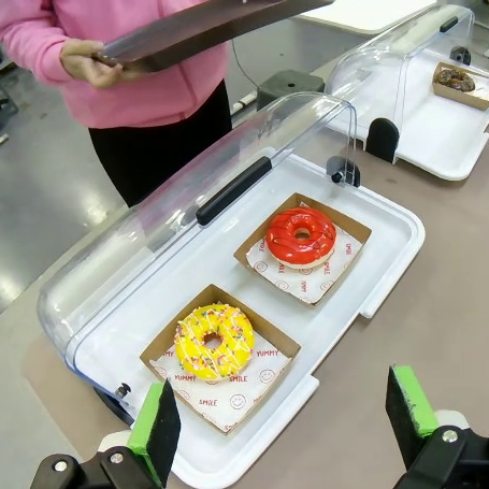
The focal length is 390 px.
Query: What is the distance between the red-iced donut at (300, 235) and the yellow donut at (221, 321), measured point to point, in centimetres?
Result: About 16.0 centimetres
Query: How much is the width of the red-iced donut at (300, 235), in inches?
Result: About 3.5 inches
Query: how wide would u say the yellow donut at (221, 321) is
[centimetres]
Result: About 9.1 centimetres
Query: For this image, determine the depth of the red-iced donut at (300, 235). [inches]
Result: About 20.4 inches
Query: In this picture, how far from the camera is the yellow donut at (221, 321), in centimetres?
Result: About 44.4 centimetres
